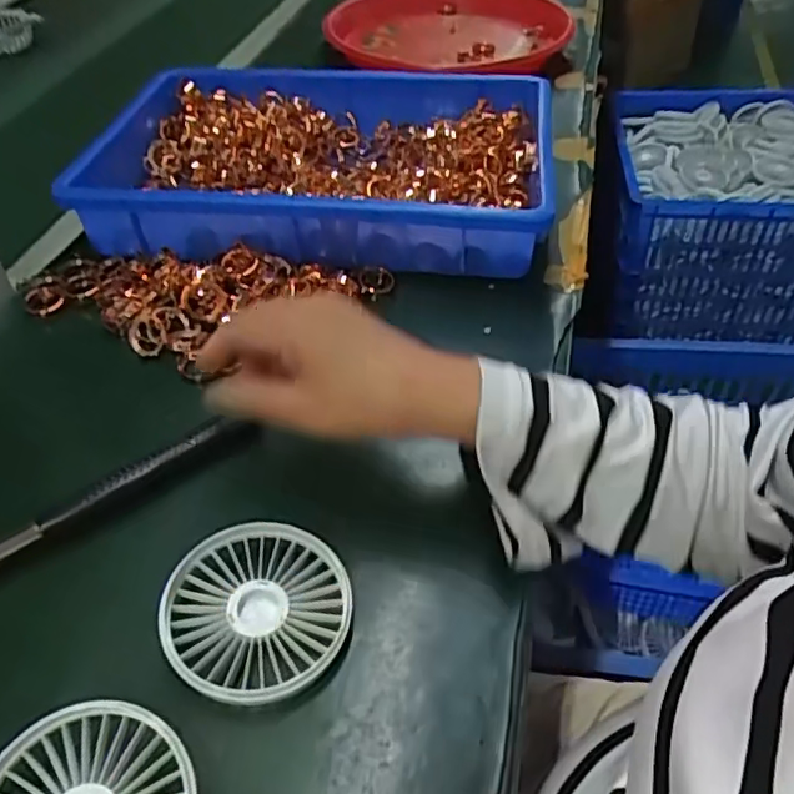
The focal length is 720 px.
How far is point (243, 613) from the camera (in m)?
0.34
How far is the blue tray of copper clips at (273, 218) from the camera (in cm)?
58.8
